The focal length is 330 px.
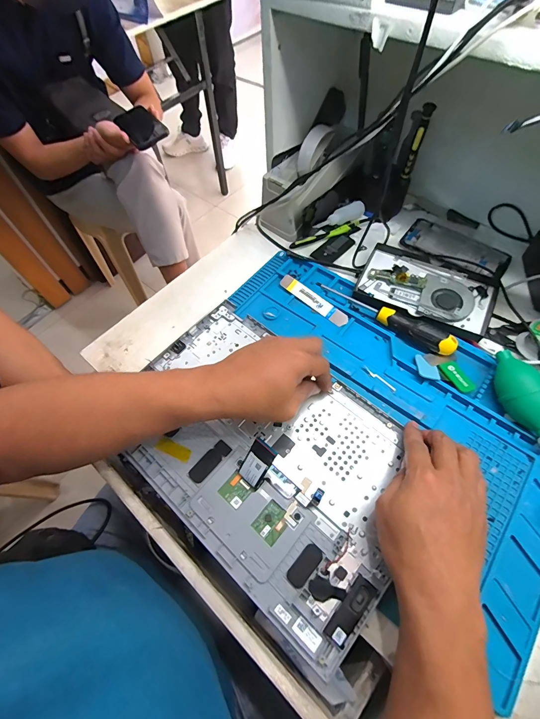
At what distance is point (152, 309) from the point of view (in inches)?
19.26

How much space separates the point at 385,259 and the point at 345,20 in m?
0.275

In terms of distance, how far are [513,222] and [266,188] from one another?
40.2 cm

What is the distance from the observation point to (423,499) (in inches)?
10.87

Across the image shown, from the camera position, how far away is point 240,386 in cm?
32.1

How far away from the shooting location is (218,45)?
151.5 centimetres

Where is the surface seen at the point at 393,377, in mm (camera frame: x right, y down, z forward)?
(158, 23, 416)

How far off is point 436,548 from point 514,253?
0.488 metres

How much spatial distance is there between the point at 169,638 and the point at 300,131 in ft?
2.282

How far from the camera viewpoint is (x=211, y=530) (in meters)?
0.341

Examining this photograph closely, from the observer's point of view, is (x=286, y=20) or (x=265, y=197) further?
(x=265, y=197)

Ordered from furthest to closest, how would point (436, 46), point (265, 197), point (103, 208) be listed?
1. point (103, 208)
2. point (265, 197)
3. point (436, 46)

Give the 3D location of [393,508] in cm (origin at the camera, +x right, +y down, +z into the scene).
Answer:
(10.9, 13.2, 28.9)

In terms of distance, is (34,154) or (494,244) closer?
(494,244)

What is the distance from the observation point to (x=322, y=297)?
1.601ft

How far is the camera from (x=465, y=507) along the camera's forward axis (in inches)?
10.90

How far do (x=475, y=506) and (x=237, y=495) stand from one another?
22.8 cm

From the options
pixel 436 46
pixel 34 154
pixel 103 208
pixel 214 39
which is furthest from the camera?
pixel 214 39

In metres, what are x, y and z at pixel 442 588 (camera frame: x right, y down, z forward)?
(0.131, 0.174, 0.248)

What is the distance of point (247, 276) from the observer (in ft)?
1.719

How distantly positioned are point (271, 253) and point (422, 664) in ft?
1.692

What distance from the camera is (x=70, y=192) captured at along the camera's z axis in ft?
3.375

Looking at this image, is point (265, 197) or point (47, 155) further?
point (47, 155)
